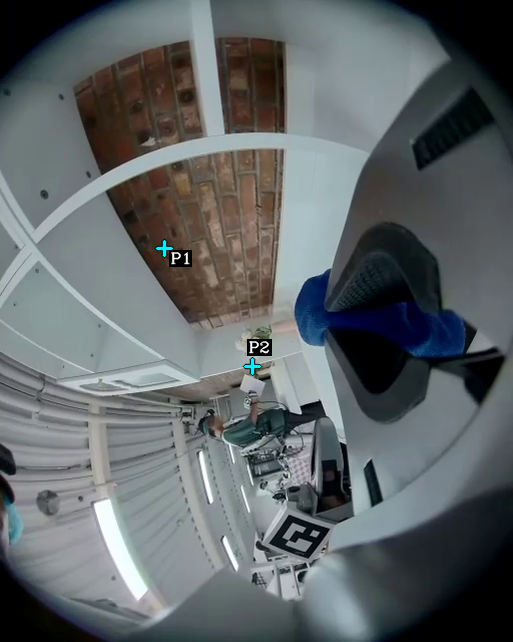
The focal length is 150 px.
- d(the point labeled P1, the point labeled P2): 1.664 m
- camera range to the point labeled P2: 1.851 m
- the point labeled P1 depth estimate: 0.439 m
